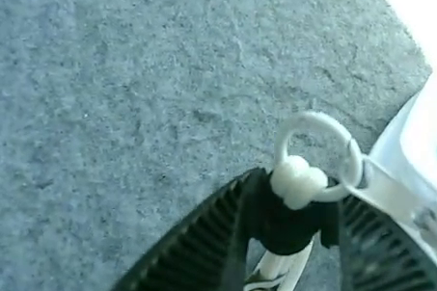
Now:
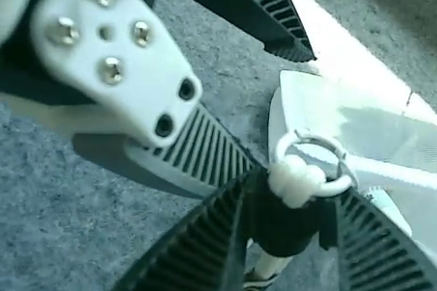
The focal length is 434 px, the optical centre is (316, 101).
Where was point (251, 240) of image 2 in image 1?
on the gripper
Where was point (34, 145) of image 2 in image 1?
[151, 114]
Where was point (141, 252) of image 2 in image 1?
hidden
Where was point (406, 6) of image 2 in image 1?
out of view
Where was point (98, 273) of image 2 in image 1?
hidden
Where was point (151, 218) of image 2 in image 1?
hidden
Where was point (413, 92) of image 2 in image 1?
out of view
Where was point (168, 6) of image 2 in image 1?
out of view
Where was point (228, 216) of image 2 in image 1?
on the gripper
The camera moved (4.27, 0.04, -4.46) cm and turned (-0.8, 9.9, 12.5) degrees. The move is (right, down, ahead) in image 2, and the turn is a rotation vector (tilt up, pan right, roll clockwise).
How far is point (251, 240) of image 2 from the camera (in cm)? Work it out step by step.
Same point in image 1: it moves with the camera, so can't triangulate
Depth by eye ≈ 11.7 cm
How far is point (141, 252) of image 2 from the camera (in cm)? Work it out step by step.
Same point in image 1: hidden, so can't triangulate
Depth by eye ≈ 23.3 cm
